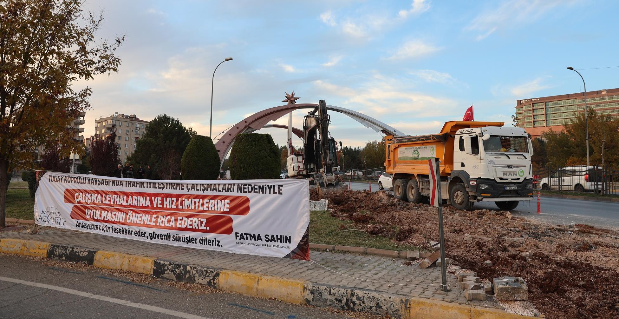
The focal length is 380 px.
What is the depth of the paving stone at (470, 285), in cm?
436.3
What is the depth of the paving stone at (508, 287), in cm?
417.2
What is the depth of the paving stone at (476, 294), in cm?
421.5
